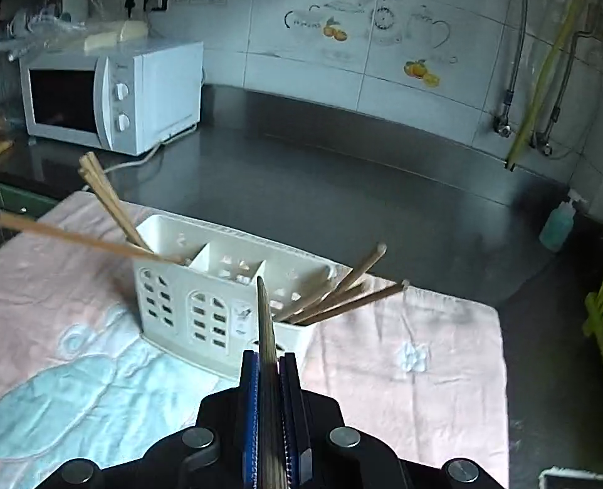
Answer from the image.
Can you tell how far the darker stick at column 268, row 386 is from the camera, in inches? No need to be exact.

around 4 inches

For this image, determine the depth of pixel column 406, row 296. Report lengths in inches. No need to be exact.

around 22 inches

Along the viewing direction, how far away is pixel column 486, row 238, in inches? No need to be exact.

around 32 inches

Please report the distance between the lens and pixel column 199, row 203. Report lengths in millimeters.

around 708 millimeters

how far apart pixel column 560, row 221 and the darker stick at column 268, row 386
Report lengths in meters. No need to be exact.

around 0.96 meters

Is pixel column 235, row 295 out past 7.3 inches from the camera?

yes

